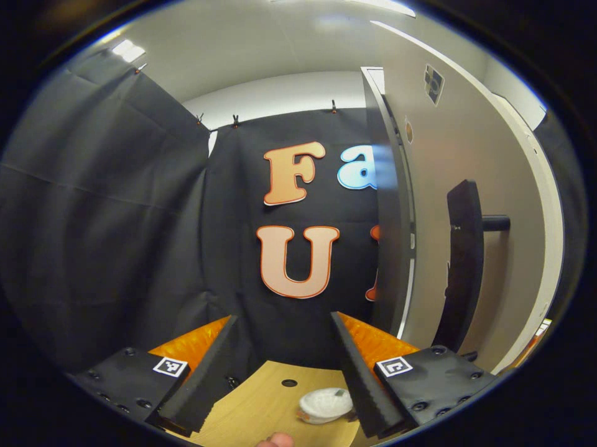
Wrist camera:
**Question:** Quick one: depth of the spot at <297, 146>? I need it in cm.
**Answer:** Close to 80.7 centimeters.

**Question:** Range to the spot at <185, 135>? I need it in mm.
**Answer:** Looks like 716 millimeters.

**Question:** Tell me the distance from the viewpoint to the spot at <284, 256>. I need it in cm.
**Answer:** 75.0 centimeters or so.

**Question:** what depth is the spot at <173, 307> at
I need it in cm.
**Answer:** The spot at <173, 307> sits about 58.6 centimeters away.

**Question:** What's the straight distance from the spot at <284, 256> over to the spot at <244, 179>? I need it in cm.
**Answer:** Around 41.7 centimeters, point to point.

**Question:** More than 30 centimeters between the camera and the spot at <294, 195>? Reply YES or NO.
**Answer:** YES

